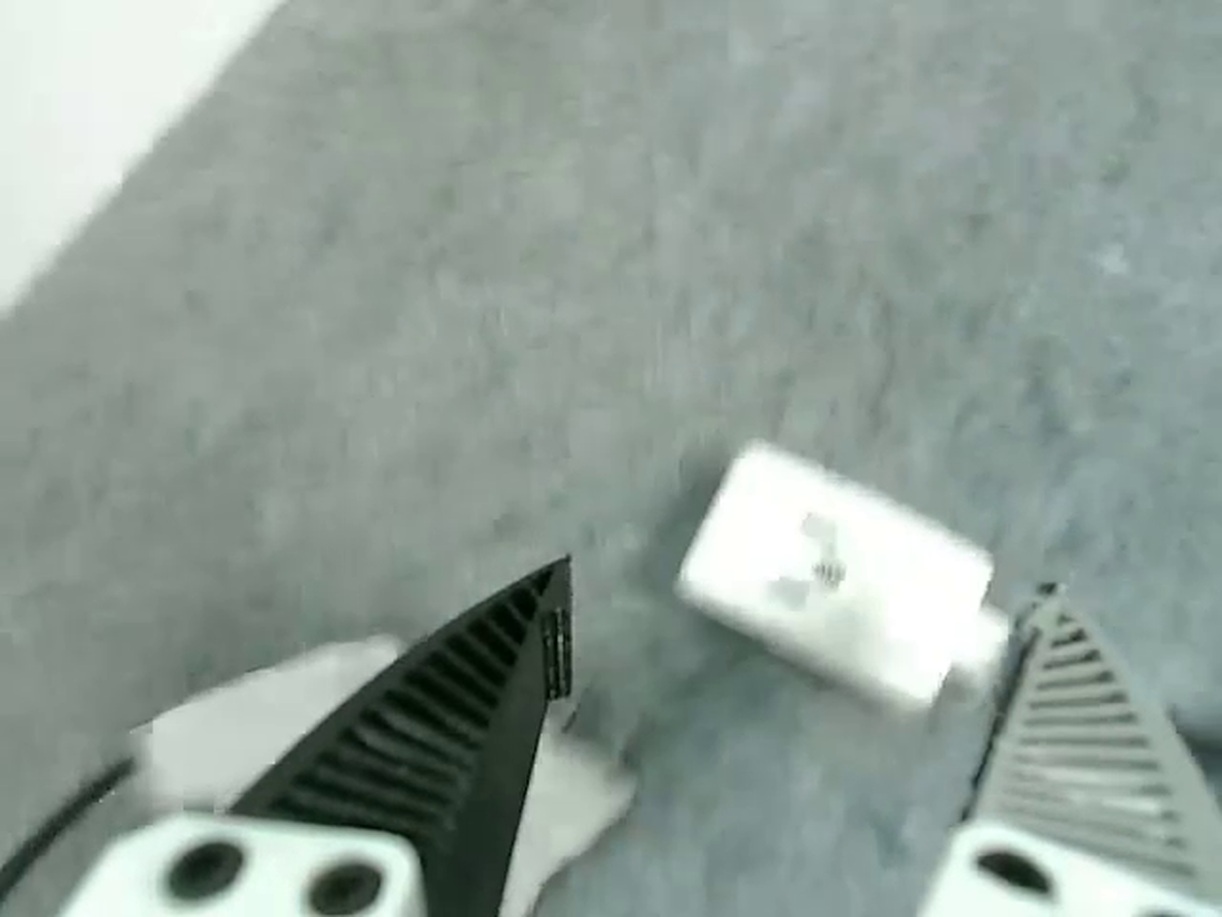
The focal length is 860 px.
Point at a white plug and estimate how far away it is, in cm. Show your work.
Location: (808, 562)
Opposite edges: (812, 668), (894, 502)
Apparent span = sqrt((894 - 812)^2 + (668 - 502)^2) = 185 px
Real span ≈ 3.3 cm
Distance = focal length * real span / apparent span = 860 * 3.3 / 185 = 15.3 cm
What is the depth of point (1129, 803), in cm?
8.1
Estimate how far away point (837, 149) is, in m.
0.183
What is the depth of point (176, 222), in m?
0.236
